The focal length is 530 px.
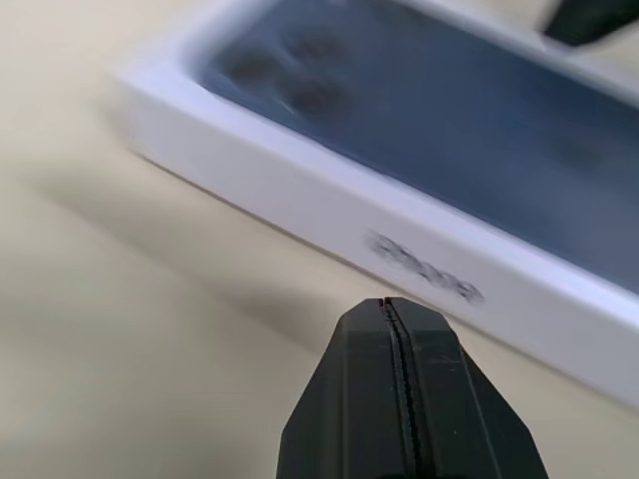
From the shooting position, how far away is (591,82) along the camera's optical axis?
5.54 inches

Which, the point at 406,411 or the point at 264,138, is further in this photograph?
the point at 264,138

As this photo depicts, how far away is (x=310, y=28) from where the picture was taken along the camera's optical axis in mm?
137

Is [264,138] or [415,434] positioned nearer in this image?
[415,434]

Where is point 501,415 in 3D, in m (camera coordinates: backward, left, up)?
(-0.066, -0.023, -0.023)

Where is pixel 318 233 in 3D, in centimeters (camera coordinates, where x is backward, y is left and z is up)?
(-11.9, 0.0, 0.1)

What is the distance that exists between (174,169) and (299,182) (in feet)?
0.101

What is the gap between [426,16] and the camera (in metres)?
0.143

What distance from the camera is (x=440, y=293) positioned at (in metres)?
0.114

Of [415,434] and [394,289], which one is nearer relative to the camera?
[415,434]

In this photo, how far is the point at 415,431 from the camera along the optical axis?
2.37 inches

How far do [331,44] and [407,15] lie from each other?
0.023 metres

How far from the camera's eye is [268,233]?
0.120 meters

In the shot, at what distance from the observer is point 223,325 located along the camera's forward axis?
108mm

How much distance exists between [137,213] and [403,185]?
6.0 centimetres

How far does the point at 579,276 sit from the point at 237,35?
0.095 metres

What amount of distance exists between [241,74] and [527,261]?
0.076m

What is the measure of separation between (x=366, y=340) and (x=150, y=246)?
6.2 cm

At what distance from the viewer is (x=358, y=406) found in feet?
0.205

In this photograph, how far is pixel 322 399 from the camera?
6.7 centimetres

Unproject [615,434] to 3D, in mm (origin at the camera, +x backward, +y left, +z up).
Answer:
(-105, -61, -40)
